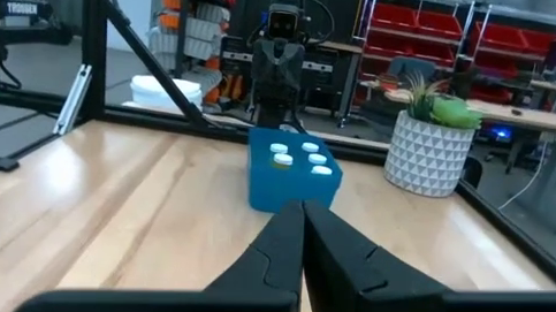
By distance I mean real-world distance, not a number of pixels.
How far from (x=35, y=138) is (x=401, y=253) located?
573 millimetres

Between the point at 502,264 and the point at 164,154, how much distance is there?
52.0 centimetres

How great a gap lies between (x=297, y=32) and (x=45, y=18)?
1.710ft

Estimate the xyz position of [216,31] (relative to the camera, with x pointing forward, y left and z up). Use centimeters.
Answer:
(281.4, 47.1, 95.2)

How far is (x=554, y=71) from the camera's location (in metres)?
3.82

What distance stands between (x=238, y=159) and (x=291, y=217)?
0.59 metres

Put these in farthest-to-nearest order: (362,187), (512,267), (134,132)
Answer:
1. (134,132)
2. (362,187)
3. (512,267)

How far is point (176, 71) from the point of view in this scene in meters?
2.79

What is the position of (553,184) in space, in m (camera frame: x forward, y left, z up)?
(3.127, -2.253, -0.235)

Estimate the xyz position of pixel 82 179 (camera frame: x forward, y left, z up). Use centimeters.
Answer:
(49.6, 26.7, -3.1)

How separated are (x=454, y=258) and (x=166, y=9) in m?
2.75

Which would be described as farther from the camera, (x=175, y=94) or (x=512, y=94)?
(x=512, y=94)

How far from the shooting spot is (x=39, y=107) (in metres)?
0.73

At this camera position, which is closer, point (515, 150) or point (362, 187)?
point (362, 187)

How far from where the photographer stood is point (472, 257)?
484 millimetres

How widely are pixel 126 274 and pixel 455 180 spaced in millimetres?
556

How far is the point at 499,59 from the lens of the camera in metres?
3.98

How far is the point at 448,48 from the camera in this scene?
399.8cm

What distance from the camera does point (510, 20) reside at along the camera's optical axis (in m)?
4.37

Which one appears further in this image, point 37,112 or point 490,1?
point 490,1

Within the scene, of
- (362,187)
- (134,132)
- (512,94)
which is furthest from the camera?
(512,94)

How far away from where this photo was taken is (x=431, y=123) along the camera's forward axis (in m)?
0.64

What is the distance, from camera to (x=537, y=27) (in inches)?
175.27
